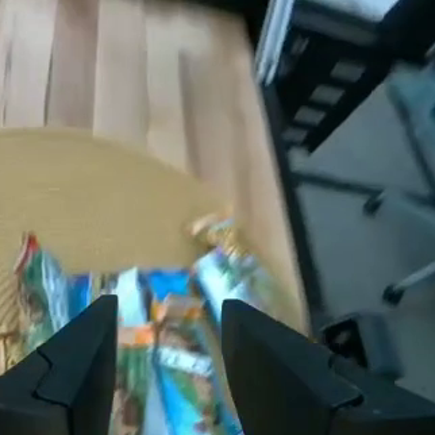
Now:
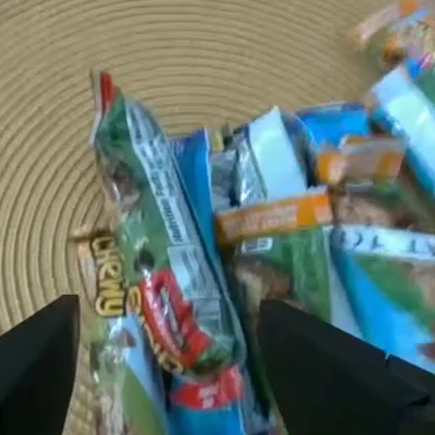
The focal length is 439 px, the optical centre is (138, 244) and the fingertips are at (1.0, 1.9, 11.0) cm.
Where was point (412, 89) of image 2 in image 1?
[216, 268]
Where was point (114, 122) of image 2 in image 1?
[32, 266]
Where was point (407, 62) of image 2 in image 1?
[216, 250]
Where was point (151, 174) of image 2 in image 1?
[51, 302]
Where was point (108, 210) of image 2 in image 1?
[21, 320]
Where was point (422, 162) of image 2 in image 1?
[216, 312]
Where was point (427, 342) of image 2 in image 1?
[199, 421]
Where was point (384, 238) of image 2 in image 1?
[181, 357]
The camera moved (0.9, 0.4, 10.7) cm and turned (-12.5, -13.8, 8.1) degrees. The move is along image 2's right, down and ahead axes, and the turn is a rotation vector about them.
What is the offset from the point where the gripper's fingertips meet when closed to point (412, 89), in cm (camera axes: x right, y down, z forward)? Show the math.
In image 1: (216, 268)
Lens distortion: small
Corrected for the turn = (216, 268) rotated by (12.5, 13.8, -8.1) degrees = (330, 149)
Disparity in x = 330 - 412 = -82 px
Pixels from centre = 330 - 138 = 192 px
Depth = (focal length · move right - pixels from centre · move ahead) / disparity = (439 · 0.9 - 192 · 10.7) / (-82) = (395.1 - 2054.4) / (-82) = -1659.3 / (-82) = 20.2 cm
Right of the camera ≈ 12.8 cm
Down from the camera ≈ -7.2 cm
Offset = (right, down, depth) - fingertips = (12.8, -7.2, 20.2) - (1.0, 1.9, 11.0) = (11.8, -9.1, 9.2) cm
If I closed now, would that point be between the fingertips? no
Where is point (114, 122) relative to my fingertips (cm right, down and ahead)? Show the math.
In image 1: (32, 266)
Lens distortion: small
Corrected for the turn = (32, 266) rotated by (12.5, 13.8, -8.1) degrees = (137, 177)
Disparity in y = 177 - 122 = 55 px
Pixels from centre = 177 - 244 = -67 px
Depth = (focal length · move down - pixels from centre · move ahead) / disparity = (439 · 0.4 - (-67) · 10.7) / 55 = (175.6 - (-716.9)) / 55 = 892.5 / 55 = 16.2 cm
Right of the camera = (x - centre x) · depth / focal length = (114 - 138) · 16.2 / 439 = -0.9 cm
Down from the camera = (y - centre y) · depth / focal length = (122 - 244) · 16.2 / 439 = -4.5 cm
Offset = (right, down, depth) - fingertips = (-0.9, -4.5, 16.2) - (1.0, 1.9, 11.0) = (-1.9, -6.4, 5.2) cm
If I closed now, would that point be between the fingertips? no
